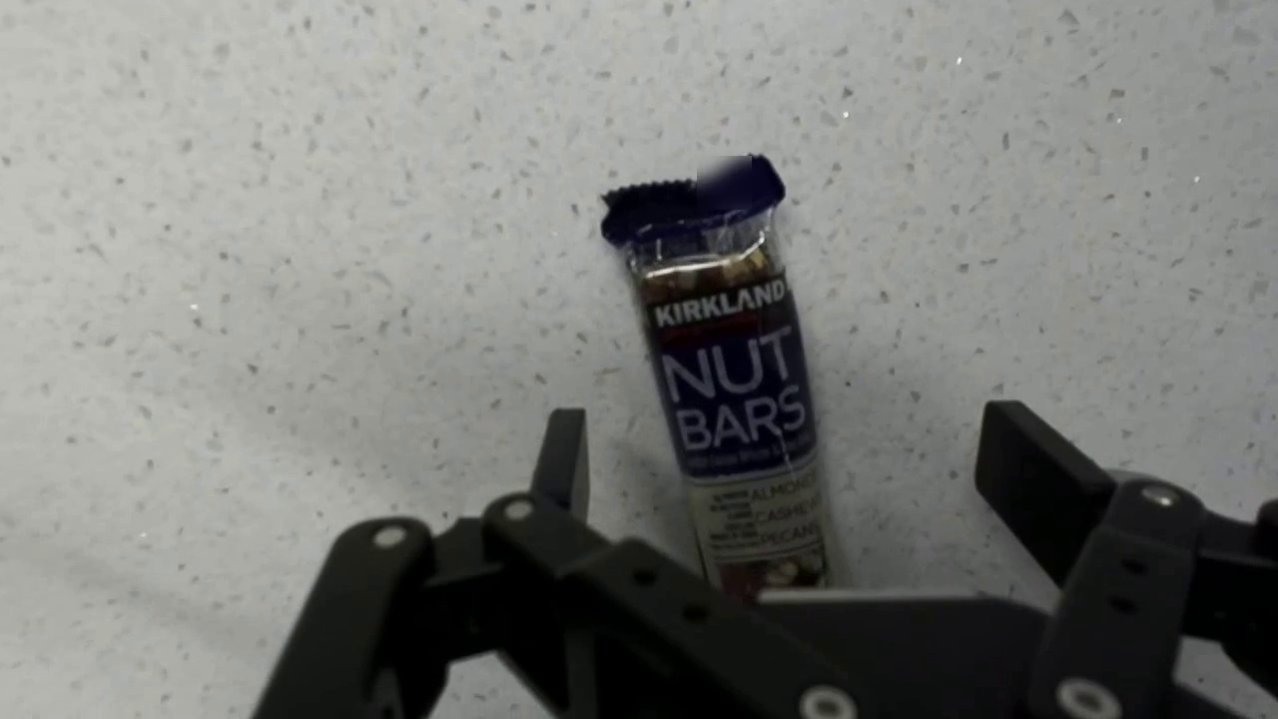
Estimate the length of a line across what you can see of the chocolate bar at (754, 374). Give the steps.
True size ≈ 3.6 cm
Edge pixels: (658, 391), (807, 366)
Size in pixels = sqrt((807 - 658)^2 + (391 - 366)^2) = 151 px
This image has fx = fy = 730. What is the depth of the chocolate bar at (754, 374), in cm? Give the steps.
Distance from the camera = focal length * true size / size in pixels = 730 * 3.6 / 151 = 17.4 cm
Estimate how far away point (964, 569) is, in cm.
20.0
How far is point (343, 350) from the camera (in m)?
0.188
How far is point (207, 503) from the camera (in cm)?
20.0
